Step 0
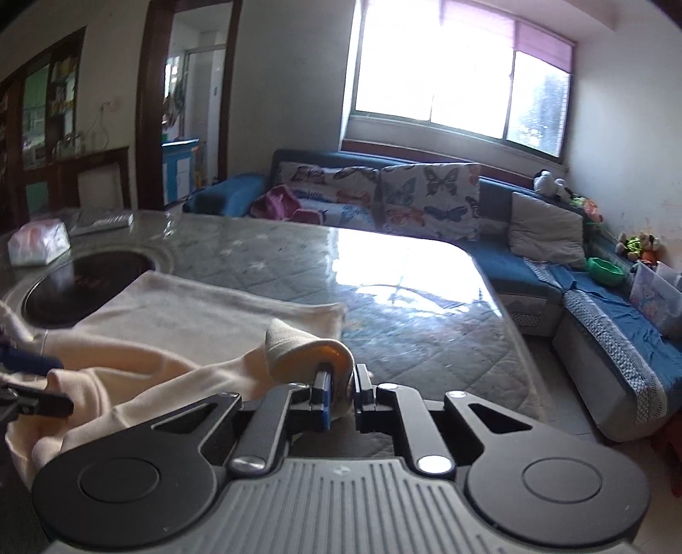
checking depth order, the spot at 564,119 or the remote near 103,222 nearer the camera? The remote near 103,222
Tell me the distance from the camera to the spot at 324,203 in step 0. 1.70 m
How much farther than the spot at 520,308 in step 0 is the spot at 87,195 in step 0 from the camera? 0.65 m
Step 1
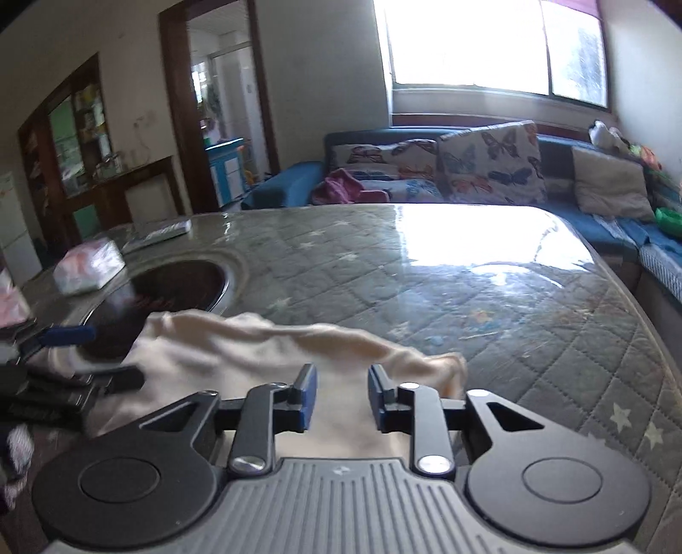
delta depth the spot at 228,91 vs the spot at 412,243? 3.01 m
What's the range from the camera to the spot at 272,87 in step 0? 1.70 m
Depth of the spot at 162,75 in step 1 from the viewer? 1.71 m
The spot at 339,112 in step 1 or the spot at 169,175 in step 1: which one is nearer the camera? The spot at 339,112 in step 1
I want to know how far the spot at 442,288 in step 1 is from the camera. 0.31 m
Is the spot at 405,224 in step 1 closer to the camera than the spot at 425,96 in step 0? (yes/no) Yes
